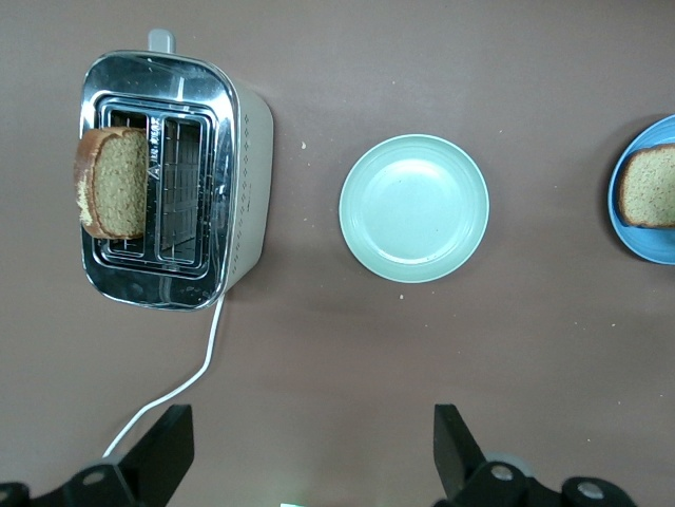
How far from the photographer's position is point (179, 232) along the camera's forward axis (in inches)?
17.04

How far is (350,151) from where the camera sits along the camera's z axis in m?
0.56

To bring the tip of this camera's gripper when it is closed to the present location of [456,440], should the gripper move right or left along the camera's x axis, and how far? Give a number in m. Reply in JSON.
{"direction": "right", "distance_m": 0.045}

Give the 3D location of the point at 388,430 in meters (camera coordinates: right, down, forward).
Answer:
(0.075, 0.273, 0.645)

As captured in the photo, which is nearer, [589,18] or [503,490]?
[503,490]

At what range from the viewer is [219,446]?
664mm

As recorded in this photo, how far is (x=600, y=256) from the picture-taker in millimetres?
572

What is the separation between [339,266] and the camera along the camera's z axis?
1.938 feet

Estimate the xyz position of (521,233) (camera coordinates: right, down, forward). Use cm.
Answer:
(25.3, -3.4, 57.0)

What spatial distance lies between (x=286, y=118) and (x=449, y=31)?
238 mm

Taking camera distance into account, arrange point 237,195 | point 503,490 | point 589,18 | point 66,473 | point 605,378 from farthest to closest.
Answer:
point 66,473
point 605,378
point 589,18
point 237,195
point 503,490

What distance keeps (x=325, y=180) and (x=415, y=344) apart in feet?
0.90

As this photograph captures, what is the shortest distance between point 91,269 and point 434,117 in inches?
17.54

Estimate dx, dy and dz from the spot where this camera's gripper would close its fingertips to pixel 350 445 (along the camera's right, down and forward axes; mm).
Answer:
(26, 238, 490)

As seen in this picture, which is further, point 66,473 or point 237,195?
point 66,473

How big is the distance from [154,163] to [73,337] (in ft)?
1.33

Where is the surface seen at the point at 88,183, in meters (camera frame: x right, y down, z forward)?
(-0.217, -0.064, 0.348)

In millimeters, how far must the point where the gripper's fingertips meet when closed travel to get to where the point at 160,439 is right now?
61

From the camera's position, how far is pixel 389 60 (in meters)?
0.53

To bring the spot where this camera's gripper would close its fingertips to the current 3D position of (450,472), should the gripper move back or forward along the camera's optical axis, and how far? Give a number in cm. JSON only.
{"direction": "back", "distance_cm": 3.9}

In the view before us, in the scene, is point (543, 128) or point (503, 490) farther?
point (543, 128)

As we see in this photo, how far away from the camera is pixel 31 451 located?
0.68 metres

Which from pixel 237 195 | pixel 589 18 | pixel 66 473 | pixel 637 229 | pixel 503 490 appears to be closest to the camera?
pixel 503 490

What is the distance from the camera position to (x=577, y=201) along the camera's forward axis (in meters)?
0.56

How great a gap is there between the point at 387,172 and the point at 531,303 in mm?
283

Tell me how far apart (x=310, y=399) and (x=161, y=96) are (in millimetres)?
470

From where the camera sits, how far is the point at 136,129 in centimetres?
39.3
